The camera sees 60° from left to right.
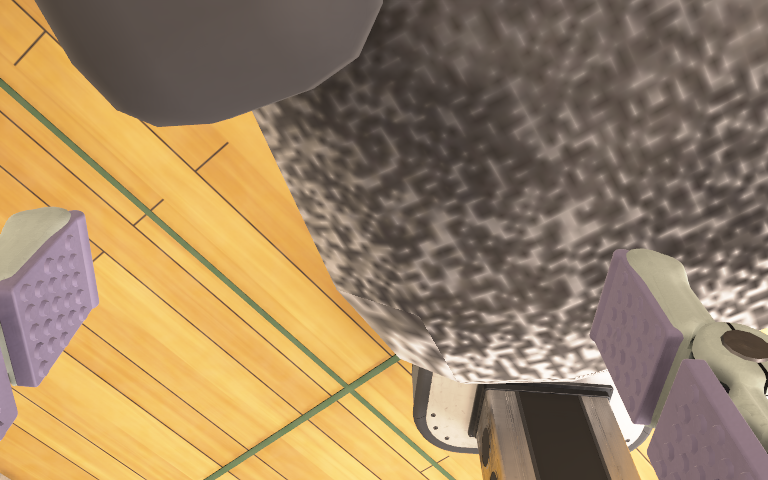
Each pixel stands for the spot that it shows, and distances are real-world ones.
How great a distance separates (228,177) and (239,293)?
24.5cm

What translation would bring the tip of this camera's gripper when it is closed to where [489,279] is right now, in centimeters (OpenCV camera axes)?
(3.7, 0.4, 4.8)

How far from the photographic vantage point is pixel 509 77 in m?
0.155

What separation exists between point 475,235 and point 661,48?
64 millimetres

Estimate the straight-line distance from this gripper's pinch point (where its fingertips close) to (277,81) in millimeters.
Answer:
42

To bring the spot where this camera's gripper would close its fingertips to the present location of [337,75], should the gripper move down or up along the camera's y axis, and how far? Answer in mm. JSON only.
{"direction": "up", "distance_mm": 48}

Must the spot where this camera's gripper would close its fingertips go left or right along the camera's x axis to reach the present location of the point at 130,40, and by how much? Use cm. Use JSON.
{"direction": "left", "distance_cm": 4.0}

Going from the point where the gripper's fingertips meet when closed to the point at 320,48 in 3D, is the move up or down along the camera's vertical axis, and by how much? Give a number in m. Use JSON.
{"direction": "up", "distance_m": 0.044}

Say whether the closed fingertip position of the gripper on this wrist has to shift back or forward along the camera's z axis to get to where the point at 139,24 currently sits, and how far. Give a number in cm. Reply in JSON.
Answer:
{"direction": "back", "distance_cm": 2.0}

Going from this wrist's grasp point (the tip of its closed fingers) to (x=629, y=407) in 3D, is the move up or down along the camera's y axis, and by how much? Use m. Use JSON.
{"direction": "down", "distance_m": 0.024}

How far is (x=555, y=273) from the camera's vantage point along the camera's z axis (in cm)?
18.1

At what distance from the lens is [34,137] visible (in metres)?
1.138

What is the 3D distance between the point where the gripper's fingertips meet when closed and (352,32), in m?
0.049

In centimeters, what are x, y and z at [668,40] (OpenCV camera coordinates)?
(6.5, -4.5, 15.0)

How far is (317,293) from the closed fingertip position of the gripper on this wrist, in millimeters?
1165

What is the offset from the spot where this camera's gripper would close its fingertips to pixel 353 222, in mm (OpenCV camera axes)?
(-2, -12, 57)

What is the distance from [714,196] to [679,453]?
8.7 cm

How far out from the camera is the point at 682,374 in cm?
10.6

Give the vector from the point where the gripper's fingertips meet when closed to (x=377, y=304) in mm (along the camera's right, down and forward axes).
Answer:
(5, 14, 78)

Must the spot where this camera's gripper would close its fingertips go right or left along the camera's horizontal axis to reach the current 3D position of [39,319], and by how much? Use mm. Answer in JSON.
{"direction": "left", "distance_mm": 54}
